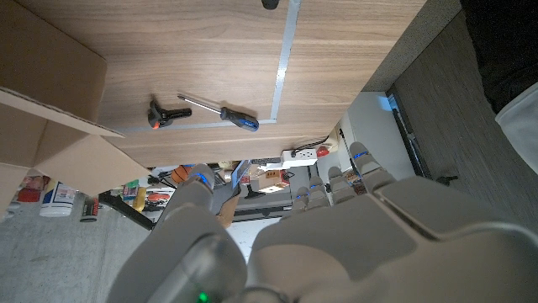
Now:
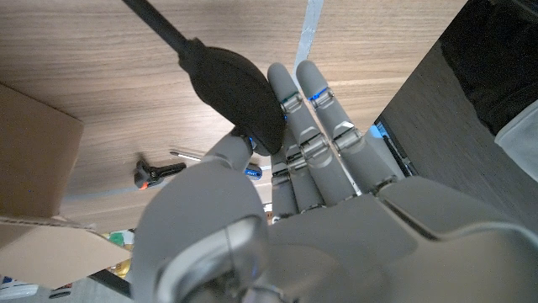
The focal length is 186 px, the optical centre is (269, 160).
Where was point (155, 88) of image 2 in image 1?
[165, 34]
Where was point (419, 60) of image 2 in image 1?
[407, 24]
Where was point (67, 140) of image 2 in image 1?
[96, 74]
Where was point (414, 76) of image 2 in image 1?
[436, 45]
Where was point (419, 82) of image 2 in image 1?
[440, 52]
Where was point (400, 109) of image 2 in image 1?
[415, 82]
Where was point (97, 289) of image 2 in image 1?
[118, 220]
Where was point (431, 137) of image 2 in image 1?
[440, 113]
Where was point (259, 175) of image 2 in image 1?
[256, 127]
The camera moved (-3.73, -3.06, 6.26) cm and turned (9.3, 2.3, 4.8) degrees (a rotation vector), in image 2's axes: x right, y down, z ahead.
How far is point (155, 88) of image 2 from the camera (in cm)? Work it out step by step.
Match in image 1: (165, 34)
Lens distortion: small, but non-square pixels can throw off triangulation
Depth ≈ 25.4 cm
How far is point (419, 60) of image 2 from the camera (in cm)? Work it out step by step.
Match in image 1: (407, 24)
Lens distortion: small, but non-square pixels can throw off triangulation
Depth ≈ 31.0 cm
